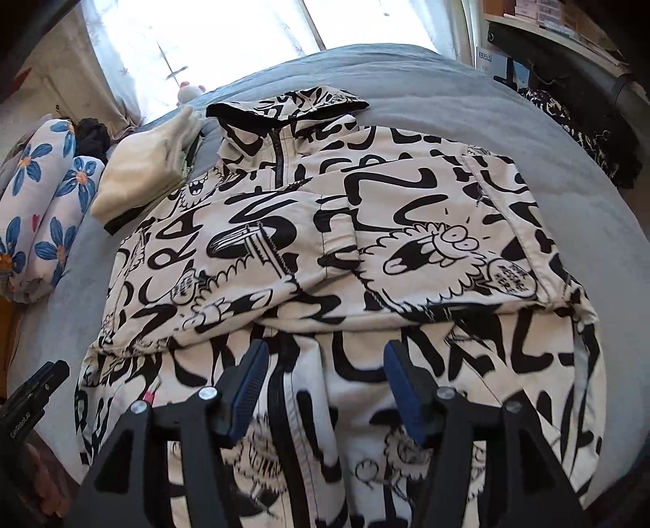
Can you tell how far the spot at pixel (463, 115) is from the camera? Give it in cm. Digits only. 32.4
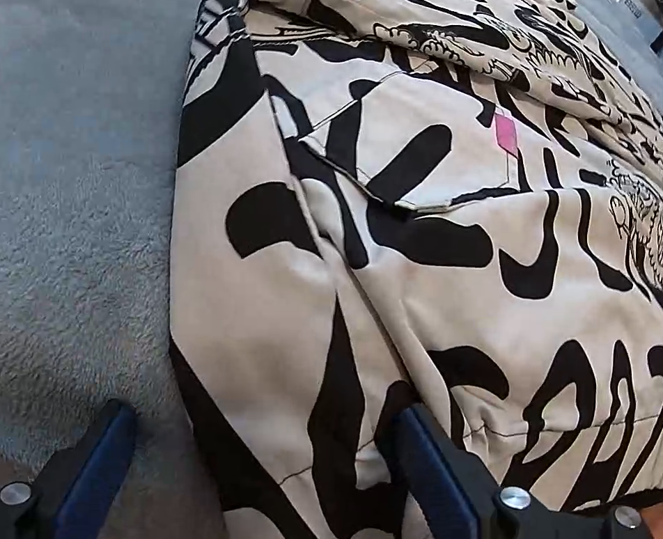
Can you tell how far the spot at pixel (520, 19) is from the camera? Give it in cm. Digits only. 31.1
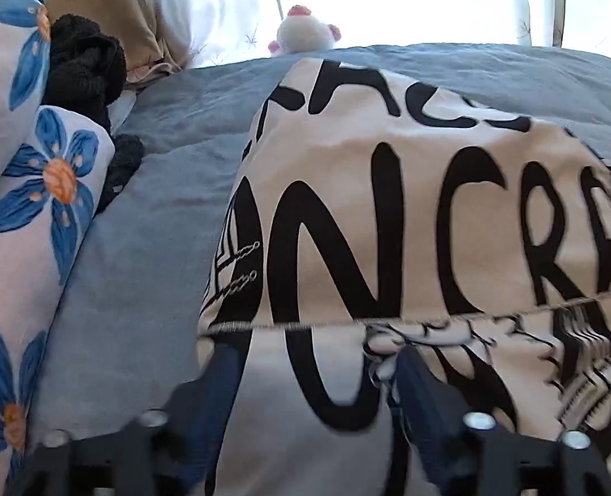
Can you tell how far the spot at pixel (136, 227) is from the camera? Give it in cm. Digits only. 40.0
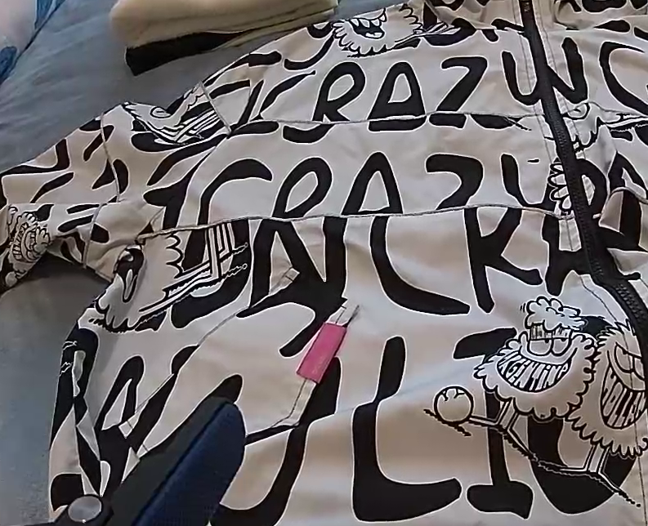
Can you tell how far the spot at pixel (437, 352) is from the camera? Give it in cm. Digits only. 20.1
